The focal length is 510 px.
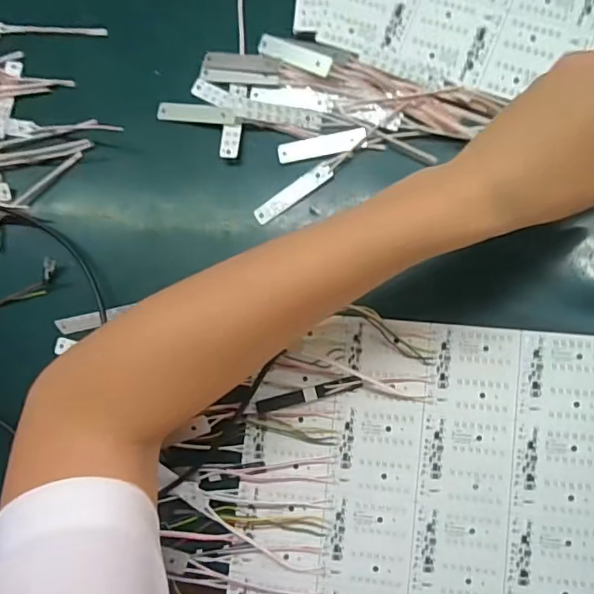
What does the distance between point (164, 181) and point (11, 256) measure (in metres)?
0.124

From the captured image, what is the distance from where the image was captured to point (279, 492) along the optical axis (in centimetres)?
32.0

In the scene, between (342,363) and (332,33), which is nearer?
(342,363)

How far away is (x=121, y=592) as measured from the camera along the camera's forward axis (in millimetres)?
193

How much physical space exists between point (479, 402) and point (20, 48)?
16.59 inches

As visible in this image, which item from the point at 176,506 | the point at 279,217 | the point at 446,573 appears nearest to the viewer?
the point at 446,573

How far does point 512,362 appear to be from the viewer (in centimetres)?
31.2

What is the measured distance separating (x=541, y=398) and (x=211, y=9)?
1.153ft

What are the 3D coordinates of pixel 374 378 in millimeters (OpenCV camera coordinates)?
(51, 54, 324)

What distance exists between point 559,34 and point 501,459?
10.78 inches

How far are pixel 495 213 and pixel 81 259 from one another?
28.1 cm

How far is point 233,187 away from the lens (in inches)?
14.65

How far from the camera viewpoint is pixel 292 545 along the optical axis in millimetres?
310

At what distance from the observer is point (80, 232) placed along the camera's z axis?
384 millimetres

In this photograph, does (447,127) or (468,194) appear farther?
(447,127)

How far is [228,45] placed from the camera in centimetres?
39.1

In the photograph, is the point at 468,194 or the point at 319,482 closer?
the point at 468,194

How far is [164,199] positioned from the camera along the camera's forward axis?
381 mm

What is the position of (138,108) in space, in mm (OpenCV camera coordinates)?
(-111, -131, 395)

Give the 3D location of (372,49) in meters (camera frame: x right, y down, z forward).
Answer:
(0.052, -0.162, 0.361)

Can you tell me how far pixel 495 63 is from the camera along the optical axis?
34.4 centimetres

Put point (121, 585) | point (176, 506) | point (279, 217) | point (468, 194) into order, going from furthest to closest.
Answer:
point (279, 217) > point (176, 506) > point (468, 194) > point (121, 585)

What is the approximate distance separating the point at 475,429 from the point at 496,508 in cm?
5.0
